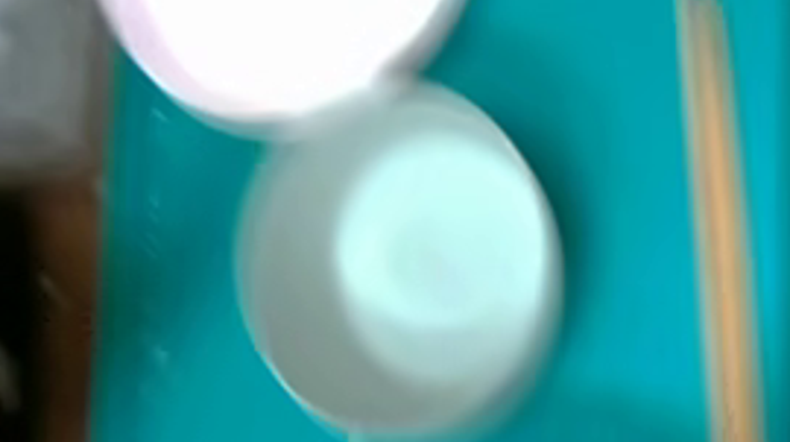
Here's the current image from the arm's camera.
- the white bowl at (396,241)_width: 11.4cm.
- depth reading for the white bowl at (396,241): 36.8cm.
